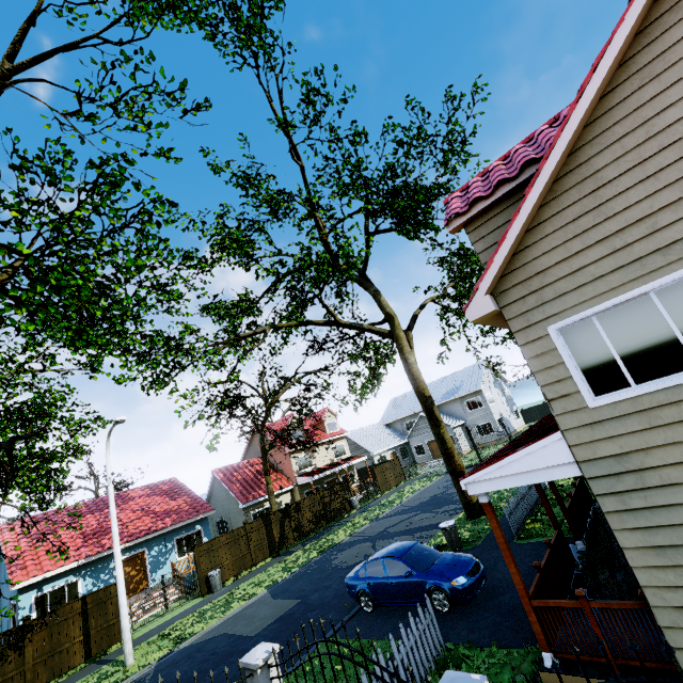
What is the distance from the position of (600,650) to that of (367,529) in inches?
672

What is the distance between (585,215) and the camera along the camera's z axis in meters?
5.38

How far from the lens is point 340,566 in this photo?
52.9 ft

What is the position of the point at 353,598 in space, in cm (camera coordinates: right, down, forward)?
(40, 840, 1118)

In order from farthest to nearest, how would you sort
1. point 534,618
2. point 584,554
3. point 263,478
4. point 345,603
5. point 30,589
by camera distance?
point 263,478
point 30,589
point 345,603
point 584,554
point 534,618

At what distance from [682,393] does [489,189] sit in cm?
459

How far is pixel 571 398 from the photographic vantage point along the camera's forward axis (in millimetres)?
5441

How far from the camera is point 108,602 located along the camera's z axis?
620 inches

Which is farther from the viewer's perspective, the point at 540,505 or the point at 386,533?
the point at 386,533

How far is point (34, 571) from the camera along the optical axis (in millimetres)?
17406

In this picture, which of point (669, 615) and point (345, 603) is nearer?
point (669, 615)

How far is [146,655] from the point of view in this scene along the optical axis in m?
13.1

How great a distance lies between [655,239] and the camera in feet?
15.9

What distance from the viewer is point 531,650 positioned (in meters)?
6.70

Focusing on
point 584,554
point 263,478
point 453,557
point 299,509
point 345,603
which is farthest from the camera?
point 263,478

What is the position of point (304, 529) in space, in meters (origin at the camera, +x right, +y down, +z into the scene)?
(-2.63, 13.47, 24.42)

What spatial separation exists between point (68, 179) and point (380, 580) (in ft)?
40.0

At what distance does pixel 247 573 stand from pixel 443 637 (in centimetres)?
1559

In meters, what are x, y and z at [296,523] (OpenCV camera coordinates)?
(-3.21, 12.87, 24.16)

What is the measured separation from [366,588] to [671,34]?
45.9ft

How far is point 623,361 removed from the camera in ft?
16.6

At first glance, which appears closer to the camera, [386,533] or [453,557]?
[453,557]

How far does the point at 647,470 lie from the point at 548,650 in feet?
11.6
